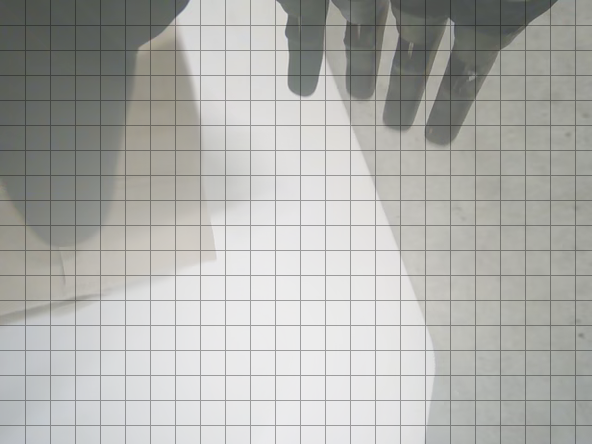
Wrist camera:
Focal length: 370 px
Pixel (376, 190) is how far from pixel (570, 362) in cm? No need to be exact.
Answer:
39
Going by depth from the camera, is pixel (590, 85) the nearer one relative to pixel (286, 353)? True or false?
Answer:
False
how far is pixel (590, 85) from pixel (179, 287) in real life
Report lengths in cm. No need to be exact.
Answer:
53
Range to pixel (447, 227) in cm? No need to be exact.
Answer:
57
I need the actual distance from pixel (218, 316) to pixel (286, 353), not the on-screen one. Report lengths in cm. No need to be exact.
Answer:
8
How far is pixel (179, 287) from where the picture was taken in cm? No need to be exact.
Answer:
21
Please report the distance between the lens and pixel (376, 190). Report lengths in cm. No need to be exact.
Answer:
60
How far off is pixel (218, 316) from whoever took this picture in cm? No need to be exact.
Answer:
23
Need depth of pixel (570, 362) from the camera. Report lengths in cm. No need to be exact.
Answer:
55
